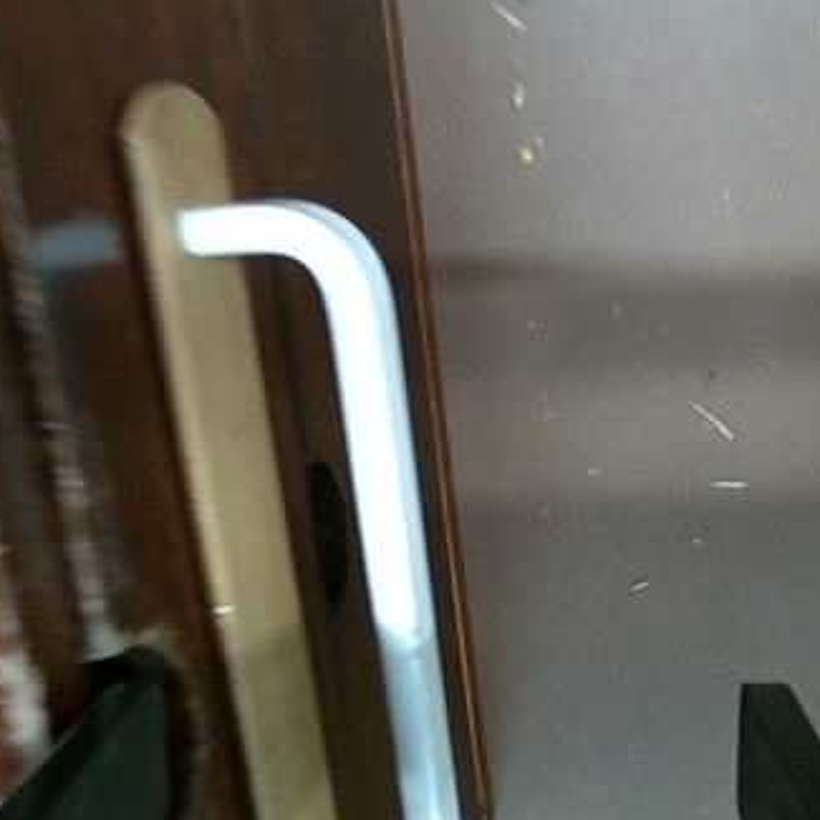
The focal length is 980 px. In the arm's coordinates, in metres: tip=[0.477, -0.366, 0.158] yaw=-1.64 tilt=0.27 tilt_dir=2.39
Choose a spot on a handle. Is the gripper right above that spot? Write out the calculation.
Handle: pixel (301, 233)
Where the gripper would land: (572, 390)
Error right in the picture ≈ -0.027 m
Error up in the picture ≈ 0.080 m
Picture right, in the arm's axes = (cos(yaw), sin(yaw)) = (cos(-1.64), sin(-1.64)) = (-0.069, -0.998)
Picture up, in the arm's axes = (-sin(yaw), cos(yaw)) = (0.998, -0.069)
Move = error right × picture right + error up × picture up = -0.027 × (-0.069, -0.998) + 0.080 × (0.998, -0.069) = (0.082, 0.021) m
New position = tip + move = (0.477, -0.366) + (0.082, 0.021) = (0.559, -0.345) m
Length of the move = √(0.082² + 0.021²) = 0.085 m
Lined up (within 0.02 m)? 0.085 ≥ 0.02, so no
